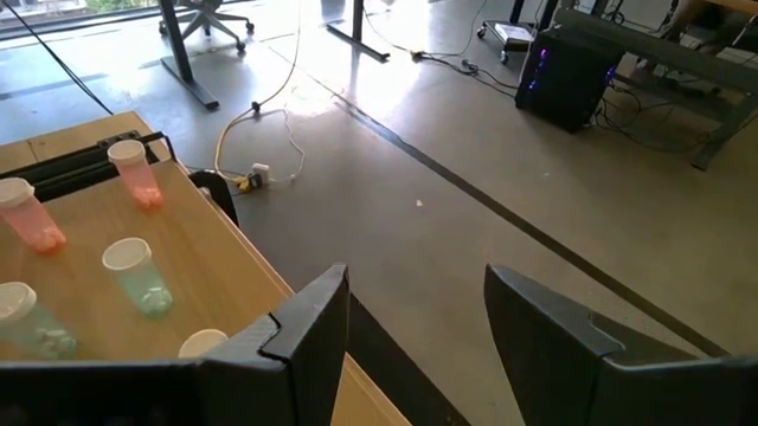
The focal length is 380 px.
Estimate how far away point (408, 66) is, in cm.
290.4
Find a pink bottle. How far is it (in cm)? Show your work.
Position in the image: (127, 159)
Endpoints: (122, 140), (147, 208)
Size in the image = sqrt((147 - 122)**2 + (208 - 140)**2) = 72 px
Actual size ~ 6.4 cm
Distance = focal length * actual size / size in the image = 380 * 6.4 / 72 = 33.8 cm
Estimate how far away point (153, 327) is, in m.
0.276
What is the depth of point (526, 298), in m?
0.082
